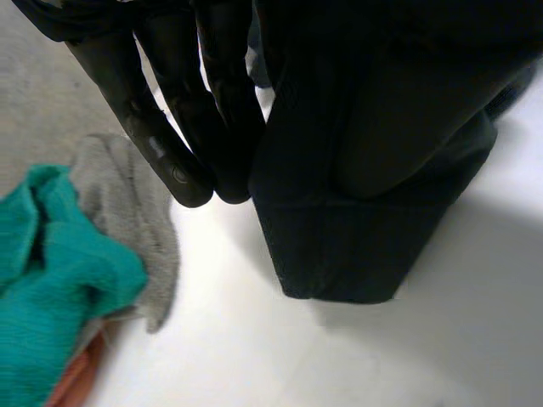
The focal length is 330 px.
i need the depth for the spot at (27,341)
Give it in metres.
Close to 0.214 m.
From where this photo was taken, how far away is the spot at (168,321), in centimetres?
It's about 22.9 cm away.
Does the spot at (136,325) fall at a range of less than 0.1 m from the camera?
no
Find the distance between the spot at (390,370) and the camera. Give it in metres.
0.139 m or so.
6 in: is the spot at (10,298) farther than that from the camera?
yes
